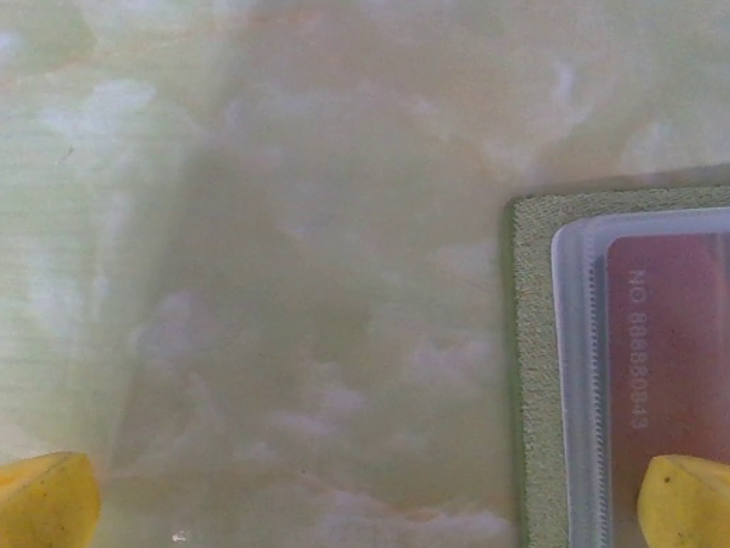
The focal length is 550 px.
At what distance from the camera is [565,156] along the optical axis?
0.327ft

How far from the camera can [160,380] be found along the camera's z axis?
0.318 ft

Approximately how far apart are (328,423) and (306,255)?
0.100ft

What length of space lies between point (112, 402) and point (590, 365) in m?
0.086

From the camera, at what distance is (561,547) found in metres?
0.101

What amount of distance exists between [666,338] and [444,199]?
46 millimetres

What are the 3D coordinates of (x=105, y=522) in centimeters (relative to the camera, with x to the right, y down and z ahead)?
(-4.6, 4.4, 9.7)

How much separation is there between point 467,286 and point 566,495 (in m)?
0.043

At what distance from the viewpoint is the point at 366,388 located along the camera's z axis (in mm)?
99

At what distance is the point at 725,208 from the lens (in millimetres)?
99

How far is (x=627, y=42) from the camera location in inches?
3.93

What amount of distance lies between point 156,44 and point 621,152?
0.085m

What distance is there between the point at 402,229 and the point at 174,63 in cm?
4.9

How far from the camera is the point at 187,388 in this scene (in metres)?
0.097

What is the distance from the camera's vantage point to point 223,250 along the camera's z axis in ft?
0.318

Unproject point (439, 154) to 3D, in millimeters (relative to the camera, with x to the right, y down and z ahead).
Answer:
(13, -21, 99)

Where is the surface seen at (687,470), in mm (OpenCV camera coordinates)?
(49, 30, 83)

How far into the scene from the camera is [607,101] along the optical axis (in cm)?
10.0
